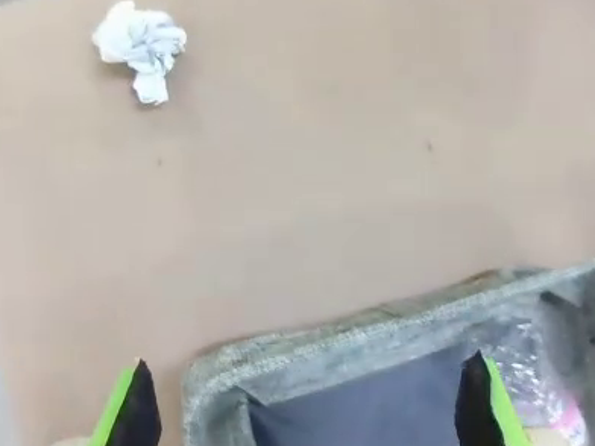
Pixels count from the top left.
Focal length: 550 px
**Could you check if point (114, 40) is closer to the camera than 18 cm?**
No

